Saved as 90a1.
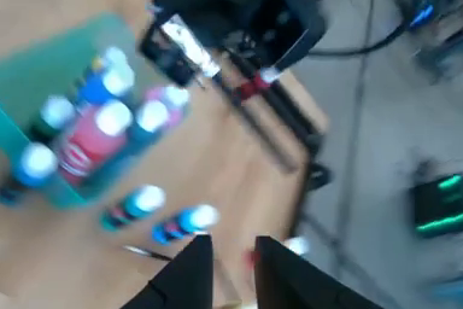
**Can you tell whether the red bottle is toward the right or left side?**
left

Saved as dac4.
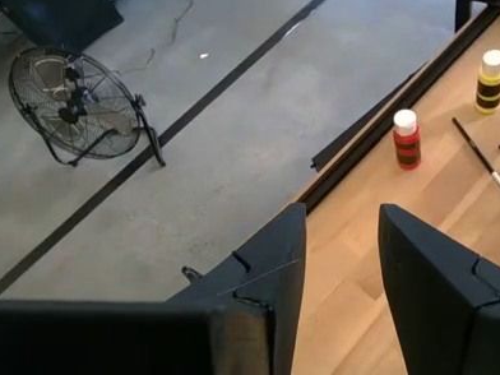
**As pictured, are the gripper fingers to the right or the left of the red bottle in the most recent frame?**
left

